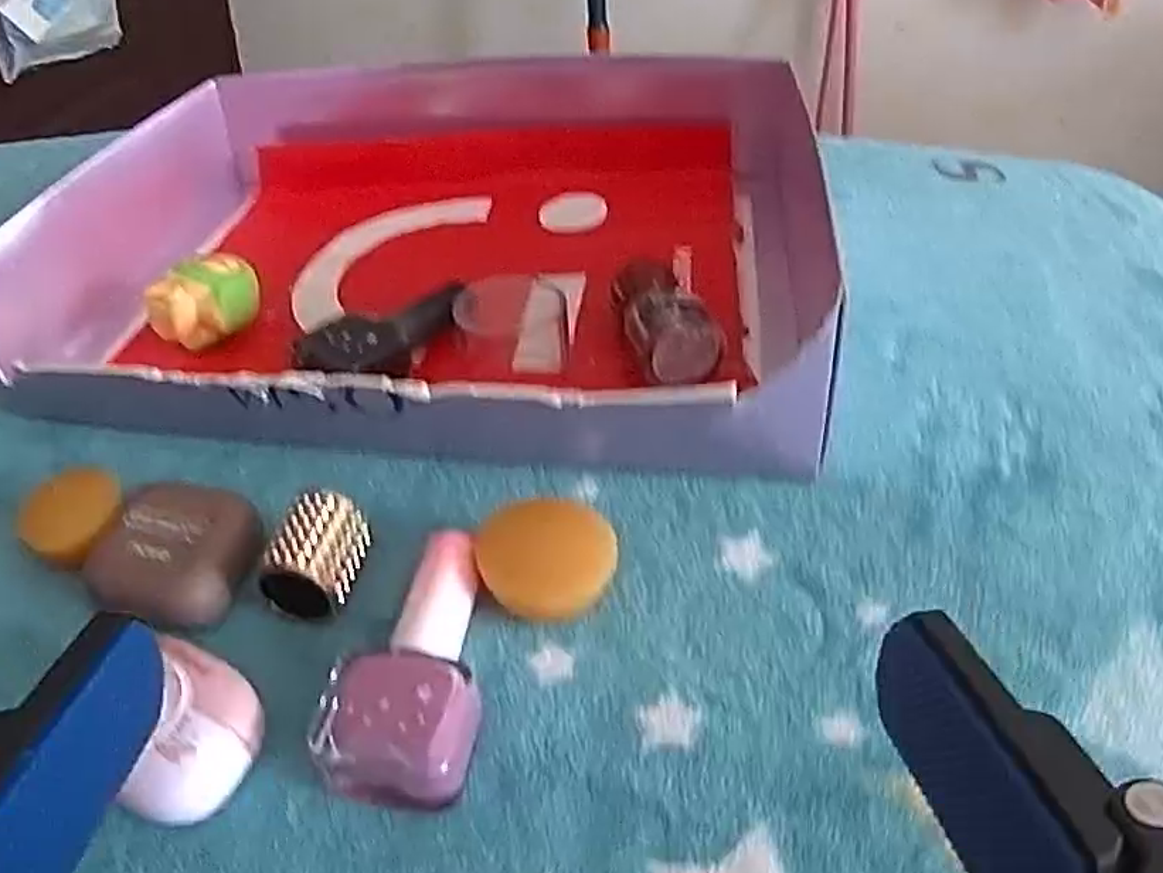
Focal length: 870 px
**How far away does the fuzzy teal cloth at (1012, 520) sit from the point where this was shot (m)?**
~0.229 m

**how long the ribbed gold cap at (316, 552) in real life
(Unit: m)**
~0.037 m

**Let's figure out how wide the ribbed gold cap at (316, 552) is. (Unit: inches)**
~1.0 in

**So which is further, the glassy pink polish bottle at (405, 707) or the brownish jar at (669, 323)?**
The brownish jar

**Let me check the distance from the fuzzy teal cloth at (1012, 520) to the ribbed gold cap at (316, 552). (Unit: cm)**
~20.3 cm

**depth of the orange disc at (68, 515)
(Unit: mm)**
~249 mm

